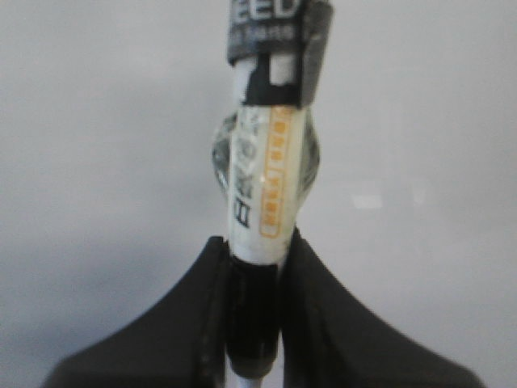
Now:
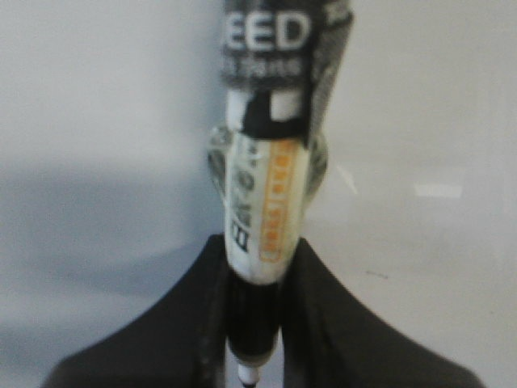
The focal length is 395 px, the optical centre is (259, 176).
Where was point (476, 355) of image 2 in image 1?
hidden
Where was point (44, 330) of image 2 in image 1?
[38, 336]
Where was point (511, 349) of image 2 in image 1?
hidden
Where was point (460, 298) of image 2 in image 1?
hidden
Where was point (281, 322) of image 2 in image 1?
on the gripper
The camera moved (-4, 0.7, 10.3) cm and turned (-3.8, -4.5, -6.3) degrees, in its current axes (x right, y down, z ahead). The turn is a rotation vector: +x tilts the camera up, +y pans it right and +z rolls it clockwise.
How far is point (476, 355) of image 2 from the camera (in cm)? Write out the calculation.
In image 1: hidden, so can't triangulate
Depth ≈ 14.9 cm
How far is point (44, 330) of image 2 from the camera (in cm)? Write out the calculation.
In image 1: (38, 336)
Lens distortion: small
With the camera's turn undone = (38, 336) rotated by (3.8, 4.5, 6.3) degrees = (68, 279)
Parallax in y = 279 - 330 = -51 px
Pixels from centre = 279 - 176 = 103 px
Depth = (focal length × move down - pixels from centre × move ahead) / parallax = (395 × 0.7 - 103 × 10.3) / (-51) = (276.5 - 1060.9) / (-51) = -784.4 / (-51) = 15.4 cm
